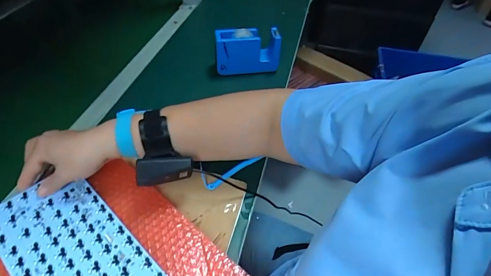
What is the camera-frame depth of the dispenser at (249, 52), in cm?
62.9
